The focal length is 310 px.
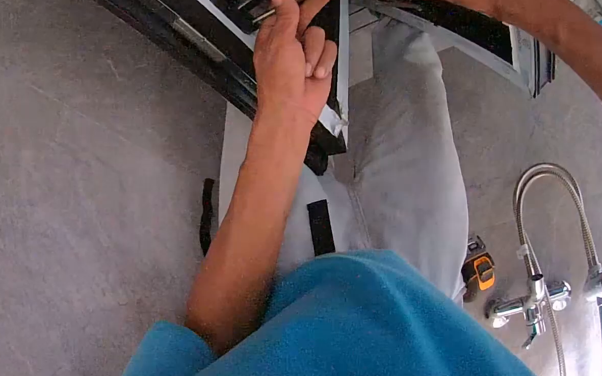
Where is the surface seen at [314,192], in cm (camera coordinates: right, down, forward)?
(1.8, 0.6, 40.3)

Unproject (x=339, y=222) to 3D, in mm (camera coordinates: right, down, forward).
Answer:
(48, 42, 385)

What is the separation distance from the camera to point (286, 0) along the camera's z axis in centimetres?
23.8

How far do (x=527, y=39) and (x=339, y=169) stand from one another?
34.2 centimetres

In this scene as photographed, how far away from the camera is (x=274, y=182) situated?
0.268 meters

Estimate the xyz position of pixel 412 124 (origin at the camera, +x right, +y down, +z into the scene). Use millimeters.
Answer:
(162, -94, 428)

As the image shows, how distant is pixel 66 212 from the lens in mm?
258

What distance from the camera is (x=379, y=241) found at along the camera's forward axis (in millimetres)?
371

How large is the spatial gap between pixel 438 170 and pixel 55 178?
46.6 cm

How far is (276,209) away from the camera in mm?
274

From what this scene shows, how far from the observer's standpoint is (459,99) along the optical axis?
2.473ft

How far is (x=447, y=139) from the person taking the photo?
0.425 m

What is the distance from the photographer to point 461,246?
366 mm

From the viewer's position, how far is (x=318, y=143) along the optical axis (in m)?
0.407
